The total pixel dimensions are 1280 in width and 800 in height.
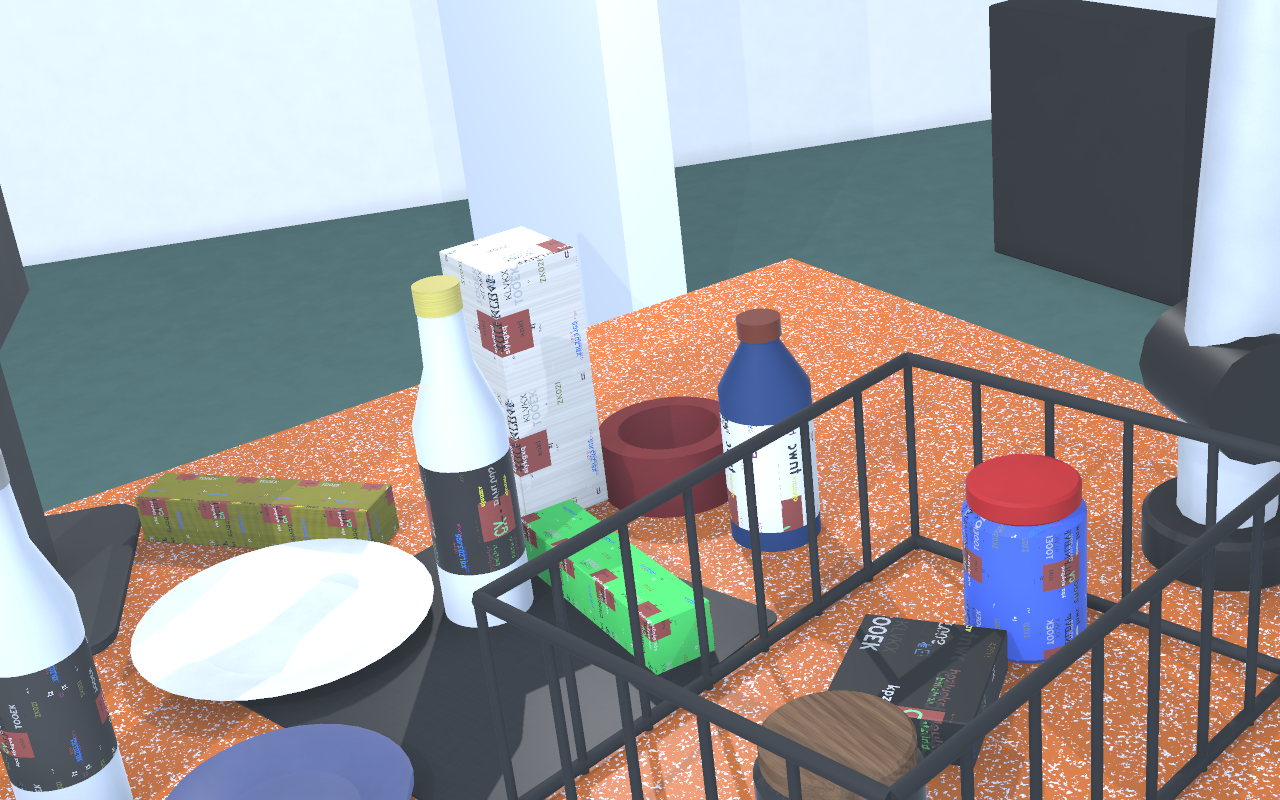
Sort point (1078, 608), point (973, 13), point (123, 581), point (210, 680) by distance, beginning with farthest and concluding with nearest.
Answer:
point (973, 13) > point (123, 581) > point (210, 680) > point (1078, 608)

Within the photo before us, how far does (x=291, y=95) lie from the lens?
4110 mm

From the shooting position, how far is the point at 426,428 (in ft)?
3.432

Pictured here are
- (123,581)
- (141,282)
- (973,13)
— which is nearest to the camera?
(123,581)

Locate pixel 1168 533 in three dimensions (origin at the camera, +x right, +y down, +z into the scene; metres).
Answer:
(0.334, 0.084, 1.051)

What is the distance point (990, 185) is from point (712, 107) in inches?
30.69

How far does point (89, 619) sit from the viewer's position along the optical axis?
114.7 cm

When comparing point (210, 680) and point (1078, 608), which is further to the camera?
point (210, 680)

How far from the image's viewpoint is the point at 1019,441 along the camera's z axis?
4.134 feet

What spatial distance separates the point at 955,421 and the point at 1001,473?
0.323 m

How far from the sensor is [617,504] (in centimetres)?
123.0

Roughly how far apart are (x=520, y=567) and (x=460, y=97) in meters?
2.336

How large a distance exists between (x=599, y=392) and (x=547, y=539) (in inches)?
12.88

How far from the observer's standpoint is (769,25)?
423.0 cm

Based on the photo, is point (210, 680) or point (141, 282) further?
point (141, 282)

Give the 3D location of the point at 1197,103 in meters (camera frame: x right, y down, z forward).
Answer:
(0.998, -0.531, 2.979)

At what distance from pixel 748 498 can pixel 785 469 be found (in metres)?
0.138

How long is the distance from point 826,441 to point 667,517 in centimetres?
16.0

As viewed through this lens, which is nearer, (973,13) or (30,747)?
(30,747)

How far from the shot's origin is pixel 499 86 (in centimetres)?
295.0

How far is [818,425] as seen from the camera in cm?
132.4

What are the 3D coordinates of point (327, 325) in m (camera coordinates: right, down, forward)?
(-0.666, -0.159, 3.547)

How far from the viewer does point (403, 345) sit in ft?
11.129
